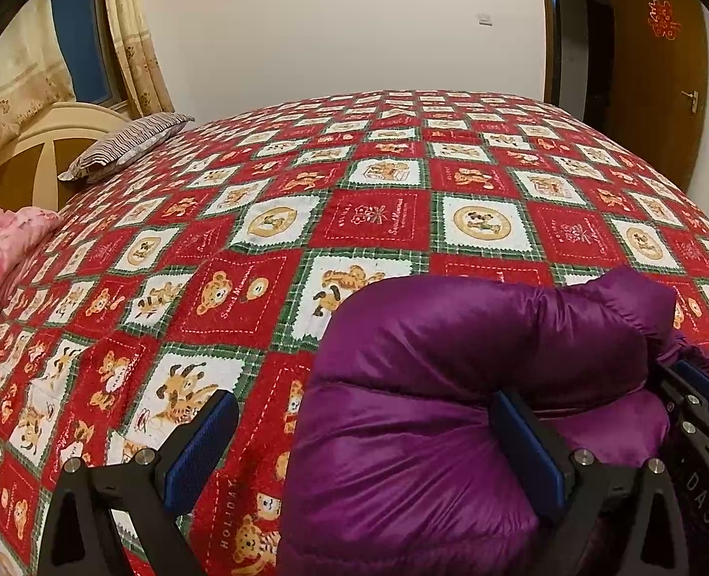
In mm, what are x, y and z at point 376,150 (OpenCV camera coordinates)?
(29, -192, 390)

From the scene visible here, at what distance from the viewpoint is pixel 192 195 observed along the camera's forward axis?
39.9 cm

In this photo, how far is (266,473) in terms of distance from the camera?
11.9 centimetres

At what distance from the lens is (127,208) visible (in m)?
0.423

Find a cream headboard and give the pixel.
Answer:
[39,142]

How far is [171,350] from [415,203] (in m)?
0.237

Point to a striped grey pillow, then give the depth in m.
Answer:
(128, 144), 0.850 m

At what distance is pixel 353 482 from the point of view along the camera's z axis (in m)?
0.070

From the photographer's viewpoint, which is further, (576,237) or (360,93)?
(360,93)

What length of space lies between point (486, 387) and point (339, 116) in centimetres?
69.6

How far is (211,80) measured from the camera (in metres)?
1.544

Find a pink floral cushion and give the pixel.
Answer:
(0,245)

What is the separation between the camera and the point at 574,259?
200mm

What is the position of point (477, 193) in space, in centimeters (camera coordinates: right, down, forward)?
(12.3, -9.6, 27.7)

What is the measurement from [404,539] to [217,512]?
100mm

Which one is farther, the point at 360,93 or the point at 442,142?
the point at 360,93

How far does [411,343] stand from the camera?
3.69 inches

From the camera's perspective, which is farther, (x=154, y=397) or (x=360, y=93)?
(x=360, y=93)

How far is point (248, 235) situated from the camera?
0.269m

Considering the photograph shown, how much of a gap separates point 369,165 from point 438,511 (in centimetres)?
35.1
